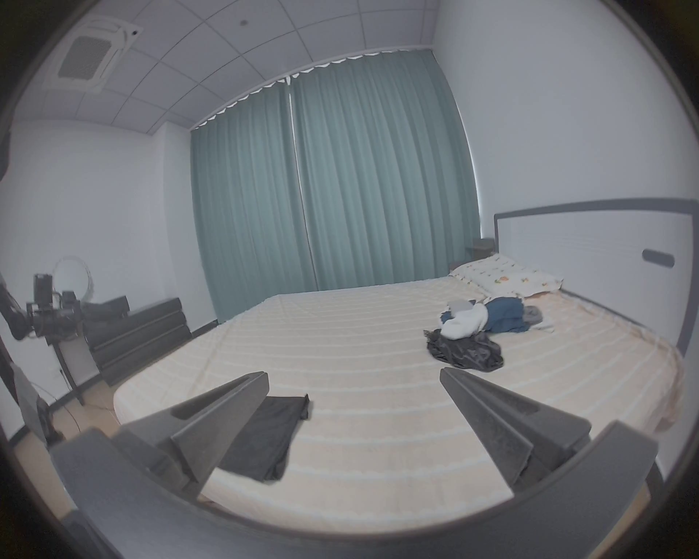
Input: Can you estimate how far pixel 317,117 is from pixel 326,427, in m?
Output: About 2.34 m.
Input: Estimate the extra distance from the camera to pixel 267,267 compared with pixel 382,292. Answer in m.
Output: About 0.71 m.
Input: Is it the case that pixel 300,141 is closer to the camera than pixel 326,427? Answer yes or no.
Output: No.
